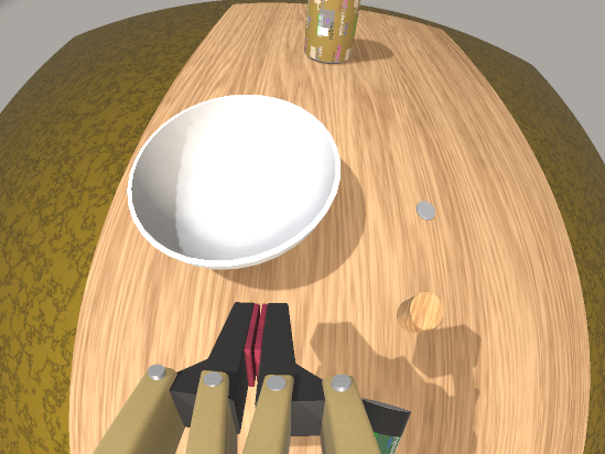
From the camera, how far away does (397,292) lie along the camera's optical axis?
0.179 m

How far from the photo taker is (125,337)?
0.148m

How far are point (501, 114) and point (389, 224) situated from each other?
314 mm

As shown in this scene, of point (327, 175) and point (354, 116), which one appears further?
point (354, 116)

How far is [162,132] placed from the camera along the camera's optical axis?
167 mm

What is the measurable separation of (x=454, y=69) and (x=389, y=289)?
0.410 m

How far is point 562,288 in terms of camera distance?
0.184 metres

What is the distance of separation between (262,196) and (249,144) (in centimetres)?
4.7

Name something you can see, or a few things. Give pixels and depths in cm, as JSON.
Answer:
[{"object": "bowl", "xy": [234, 181], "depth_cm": 20.8}, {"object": "cylinder", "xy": [420, 313], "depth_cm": 15.1}, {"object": "coin", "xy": [425, 211], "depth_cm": 20.9}, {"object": "can", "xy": [332, 15], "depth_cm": 24.4}]

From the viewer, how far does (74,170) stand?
1336 millimetres

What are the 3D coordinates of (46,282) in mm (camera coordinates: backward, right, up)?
(-985, -1434, -319)

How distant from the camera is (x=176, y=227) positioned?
0.558 feet

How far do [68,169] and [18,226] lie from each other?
1.937 feet

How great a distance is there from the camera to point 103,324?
15.0 cm

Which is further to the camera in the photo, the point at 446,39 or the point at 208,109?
the point at 446,39

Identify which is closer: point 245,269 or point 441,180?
point 245,269

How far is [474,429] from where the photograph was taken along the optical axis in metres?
0.130

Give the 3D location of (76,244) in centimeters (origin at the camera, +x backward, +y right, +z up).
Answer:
(-111.0, -125.6, -9.8)
